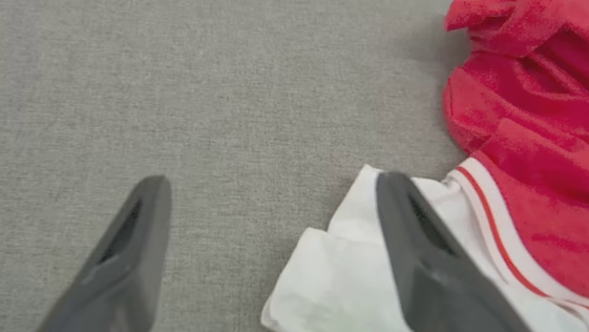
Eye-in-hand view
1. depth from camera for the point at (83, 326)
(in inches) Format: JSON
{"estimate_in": 2.6}
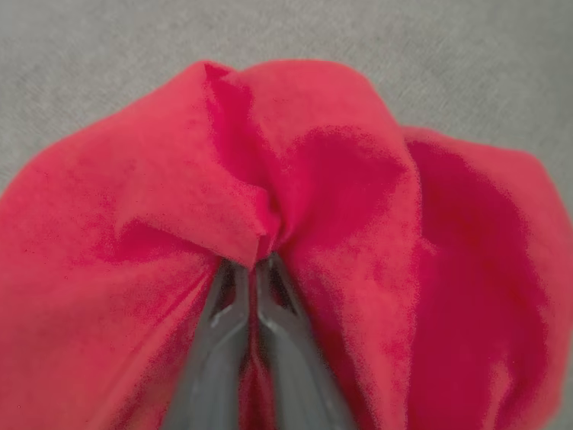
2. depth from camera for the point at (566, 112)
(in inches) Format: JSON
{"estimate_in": 9.6}
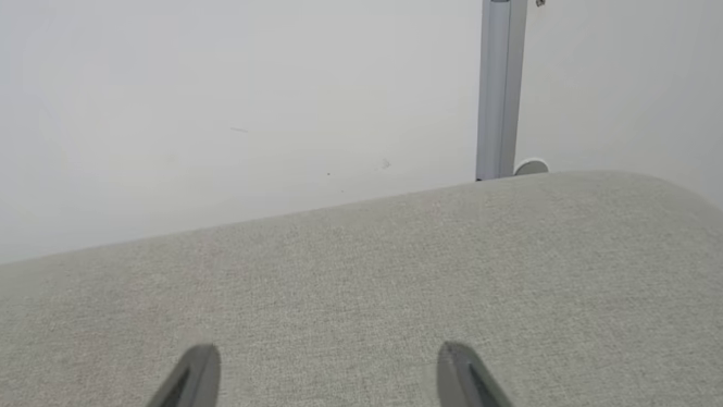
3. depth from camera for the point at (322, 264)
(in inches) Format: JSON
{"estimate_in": 14.4}
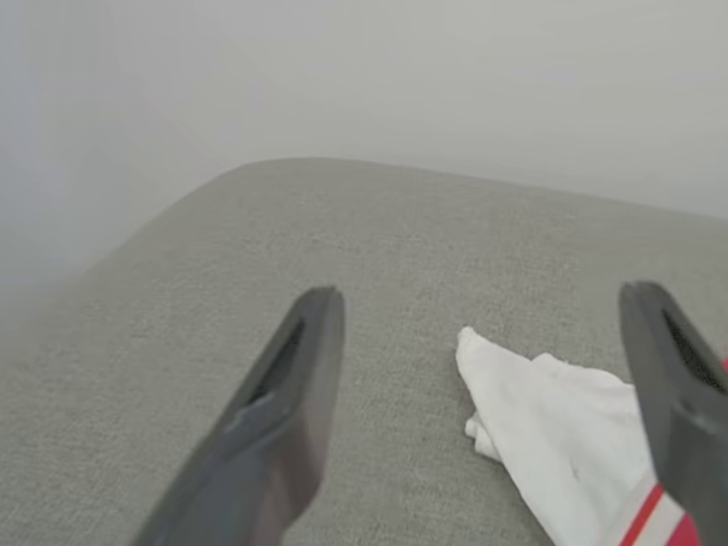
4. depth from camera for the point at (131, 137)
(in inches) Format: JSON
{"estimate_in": 30.4}
